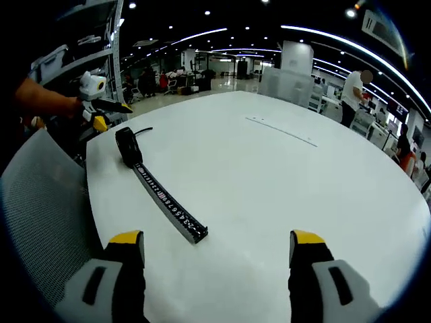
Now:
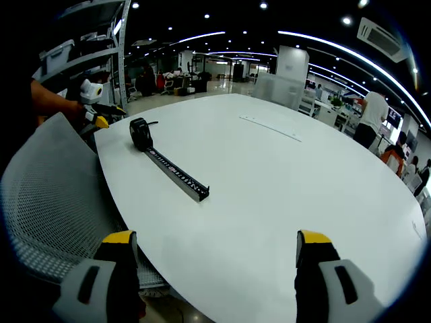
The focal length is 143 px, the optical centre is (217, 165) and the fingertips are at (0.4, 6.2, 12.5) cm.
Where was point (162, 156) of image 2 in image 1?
[151, 176]
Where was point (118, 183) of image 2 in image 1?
[102, 203]
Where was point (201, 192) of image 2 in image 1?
[196, 232]
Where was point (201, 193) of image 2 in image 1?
[197, 233]
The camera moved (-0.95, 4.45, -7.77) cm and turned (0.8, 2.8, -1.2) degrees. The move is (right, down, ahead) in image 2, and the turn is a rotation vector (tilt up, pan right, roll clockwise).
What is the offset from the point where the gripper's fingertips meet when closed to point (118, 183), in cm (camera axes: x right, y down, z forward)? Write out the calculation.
Same point in image 1: (102, 203)
Lens distortion: too large to triangulate
Depth ≈ 26.5 cm
Right of the camera ≈ -22.4 cm
Down from the camera ≈ 4.0 cm
From the fingertips = (right, down, depth) - fingertips = (-22.4, 4.0, 26.5) - (0.4, 6.2, 12.5) = (-22.8, -2.2, 14.0) cm
Between the fingers? no
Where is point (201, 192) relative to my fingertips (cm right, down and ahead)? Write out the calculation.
Same point in image 1: (196, 232)
Lens distortion: too large to triangulate
Depth ≈ 25.2 cm
Right of the camera = (x - centre x) · depth / focal length = (201 - 217) · 25.2 / 143 = -2.8 cm
Down from the camera = (y - centre y) · depth / focal length = (192 - 165) · 25.2 / 143 = 4.8 cm
From the fingertips = (right, down, depth) - fingertips = (-2.8, 4.8, 25.2) - (0.4, 6.2, 12.5) = (-3.2, -1.4, 12.7) cm
Between the fingers? no
